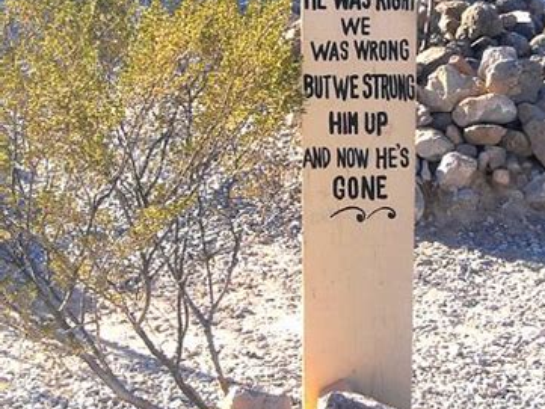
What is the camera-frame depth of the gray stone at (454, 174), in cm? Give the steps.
Edges: (435, 170), (477, 170)
True size parallel to the image plane ≈ 22.2 cm
Apparent size = 477 - 435 = 42 px
Focal length ≈ 1480 px
Depth = focal length * true size / apparent size = 1480 * 22.2 / 42 = 782.3 cm
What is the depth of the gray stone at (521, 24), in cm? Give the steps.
Edges: (501, 16), (536, 28)
True size parallel to the image plane ≈ 23.6 cm
Apparent size = sqrt((536 - 501)^2 + (28 - 16)^2) = 37 px
Depth = focal length * true size / apparent size = 1480 * 23.6 / 37 = 944.0 cm
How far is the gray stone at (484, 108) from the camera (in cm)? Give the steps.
Edges: (451, 114), (517, 110)
True size parallel to the image plane ≈ 35.8 cm
Apparent size = sqrt((517 - 451)^2 + (114 - 110)^2) = 66 px
Depth = focal length * true size / apparent size = 1480 * 35.8 / 66 = 802.8 cm
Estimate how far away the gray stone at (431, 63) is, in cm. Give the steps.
Edges: (416, 73), (449, 51)
True size parallel to the image plane ≈ 22.8 cm
Apparent size = sqrt((449 - 416)^2 + (73 - 51)^2) = 40 px
Depth = focal length * true size / apparent size = 1480 * 22.8 / 40 = 843.6 cm
